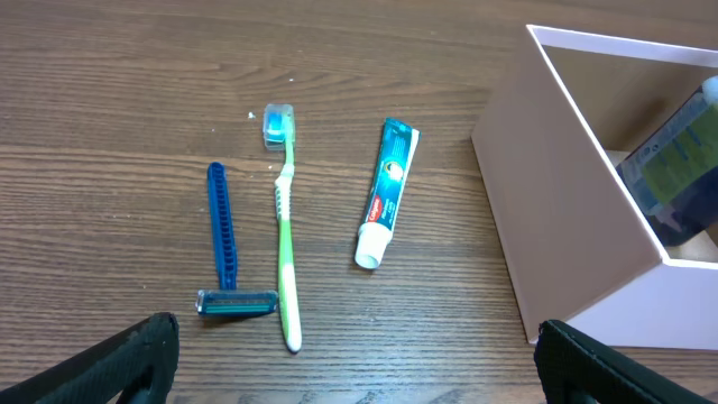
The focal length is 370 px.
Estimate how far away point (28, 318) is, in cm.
18.6
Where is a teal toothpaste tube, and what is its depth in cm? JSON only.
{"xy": [399, 139], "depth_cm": 29.2}
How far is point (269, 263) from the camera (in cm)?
22.5
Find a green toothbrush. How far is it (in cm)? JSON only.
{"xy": [281, 136], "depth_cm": 27.8}
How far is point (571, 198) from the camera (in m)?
0.19
